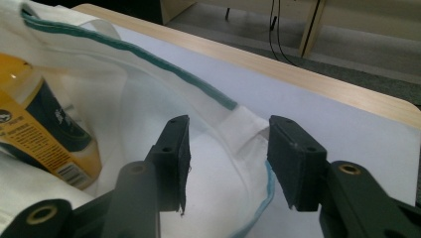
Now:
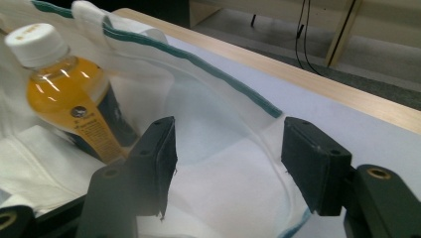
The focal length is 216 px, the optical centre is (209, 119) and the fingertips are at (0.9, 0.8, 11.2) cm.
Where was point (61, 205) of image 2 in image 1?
out of view
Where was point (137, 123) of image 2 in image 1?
[92, 125]
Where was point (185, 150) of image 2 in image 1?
[141, 150]
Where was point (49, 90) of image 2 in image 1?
out of view
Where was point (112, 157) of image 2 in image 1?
[59, 164]
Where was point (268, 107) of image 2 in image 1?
[222, 99]
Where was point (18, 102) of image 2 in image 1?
out of view
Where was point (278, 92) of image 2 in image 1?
[245, 83]
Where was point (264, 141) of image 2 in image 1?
[222, 135]
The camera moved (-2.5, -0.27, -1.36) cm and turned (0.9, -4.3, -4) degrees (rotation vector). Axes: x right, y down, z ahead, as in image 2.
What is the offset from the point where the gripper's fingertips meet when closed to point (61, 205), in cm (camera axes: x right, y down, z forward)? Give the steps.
In image 1: out of view, so can't triangulate
Depth ≈ 16.4 cm
Right of the camera ≈ -11.4 cm
Down from the camera ≈ 6.6 cm
From the fingertips = (right, down, depth) - fingertips = (-11.4, 6.6, 16.4) - (0.9, 0.8, 11.2) = (-12.3, 5.8, 5.2) cm
Between the fingers? no
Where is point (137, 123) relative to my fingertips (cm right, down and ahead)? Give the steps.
In image 1: (92, 125)
Lens distortion: small
With the camera's turn undone = (92, 125) rotated by (-0.9, 4.3, 4) degrees = (112, 121)
Disparity in x = 112 - 137 = -25 px
Pixels from centre = 112 - 209 = -97 px
Depth = (focal length × move right - pixels from centre × move ahead) / disparity = (216 × (-2.5) - (-97) × (-1.36)) / (-25) = (-540 - 131.92) / (-25) = -671.92 / (-25) = 26.9 cm
Right of the camera = (x - centre x) × depth / focal length = (137 - 209) × 26.9 / 216 = -9.0 cm
Down from the camera = (y - centre y) × depth / focal length = (123 - 119) × 26.9 / 216 = 0.5 cm
From the fingertips = (right, down, depth) - fingertips = (-9.0, 0.5, 26.9) - (0.9, 0.8, 11.2) = (-9.9, -0.3, 15.7) cm
Between the fingers? no
